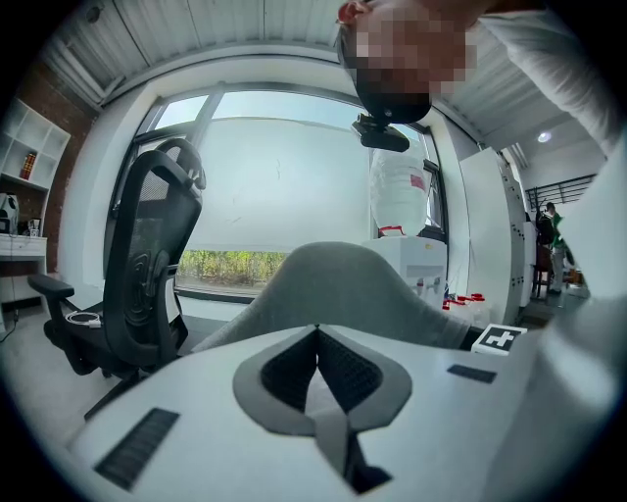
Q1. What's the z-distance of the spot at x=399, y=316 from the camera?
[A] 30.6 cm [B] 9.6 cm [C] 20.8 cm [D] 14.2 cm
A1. A

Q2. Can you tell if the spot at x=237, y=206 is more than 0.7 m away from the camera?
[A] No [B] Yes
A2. B

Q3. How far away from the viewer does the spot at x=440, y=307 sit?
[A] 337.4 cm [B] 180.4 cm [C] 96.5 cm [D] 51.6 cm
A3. D

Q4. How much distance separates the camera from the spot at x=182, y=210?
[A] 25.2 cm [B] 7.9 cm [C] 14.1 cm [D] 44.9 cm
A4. D

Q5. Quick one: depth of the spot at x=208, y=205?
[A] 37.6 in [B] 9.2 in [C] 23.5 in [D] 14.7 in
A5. A

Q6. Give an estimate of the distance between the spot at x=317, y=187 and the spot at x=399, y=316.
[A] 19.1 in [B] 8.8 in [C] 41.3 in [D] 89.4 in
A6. C

